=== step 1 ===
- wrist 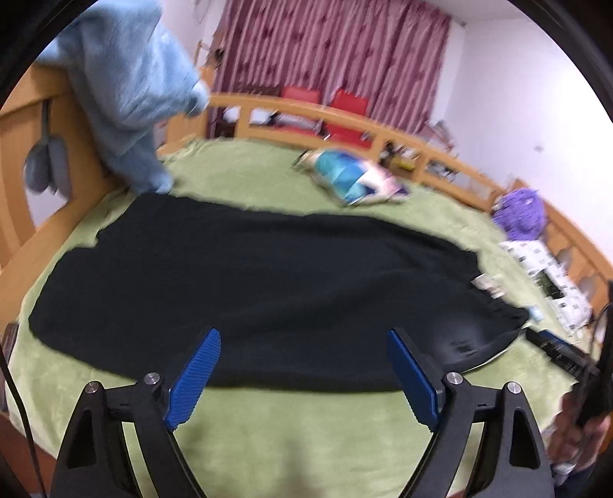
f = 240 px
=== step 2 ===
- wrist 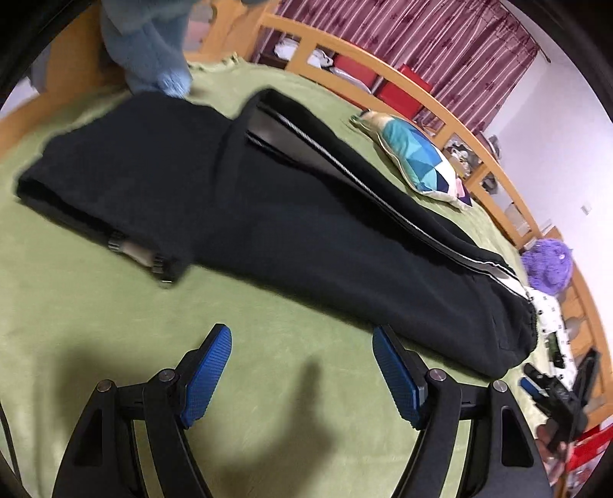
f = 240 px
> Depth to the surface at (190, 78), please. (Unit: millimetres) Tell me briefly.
274 mm from the camera.
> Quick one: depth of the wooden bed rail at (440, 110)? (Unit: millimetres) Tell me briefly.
Estimated at 664 mm.
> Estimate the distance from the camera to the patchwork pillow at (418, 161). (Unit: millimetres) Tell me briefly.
451 mm.
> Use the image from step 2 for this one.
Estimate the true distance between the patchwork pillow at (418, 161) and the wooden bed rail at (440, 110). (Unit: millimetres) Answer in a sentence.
They're about 519 mm apart.
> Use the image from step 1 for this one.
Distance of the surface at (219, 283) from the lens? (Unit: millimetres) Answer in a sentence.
That's 319 mm.
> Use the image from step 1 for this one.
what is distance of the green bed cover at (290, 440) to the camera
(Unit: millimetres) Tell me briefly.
Somewhere near 193 mm.
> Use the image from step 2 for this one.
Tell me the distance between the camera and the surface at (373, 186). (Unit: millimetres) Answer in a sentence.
It's 235 mm away.
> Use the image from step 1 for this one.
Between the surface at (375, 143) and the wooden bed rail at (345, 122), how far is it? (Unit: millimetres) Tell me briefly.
Around 183 mm, point to point.
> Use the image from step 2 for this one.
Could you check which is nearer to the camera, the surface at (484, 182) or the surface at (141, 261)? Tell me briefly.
The surface at (141, 261), it seems.
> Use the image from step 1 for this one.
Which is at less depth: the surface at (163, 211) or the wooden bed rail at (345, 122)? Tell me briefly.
The surface at (163, 211), by the look of it.
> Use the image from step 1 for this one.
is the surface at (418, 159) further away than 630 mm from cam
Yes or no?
Yes
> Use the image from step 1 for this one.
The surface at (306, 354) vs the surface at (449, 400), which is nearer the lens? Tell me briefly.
the surface at (449, 400)
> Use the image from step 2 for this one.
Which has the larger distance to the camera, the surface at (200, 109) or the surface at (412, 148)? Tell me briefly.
the surface at (412, 148)
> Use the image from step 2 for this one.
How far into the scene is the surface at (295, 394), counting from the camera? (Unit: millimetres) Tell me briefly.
134 mm from the camera.
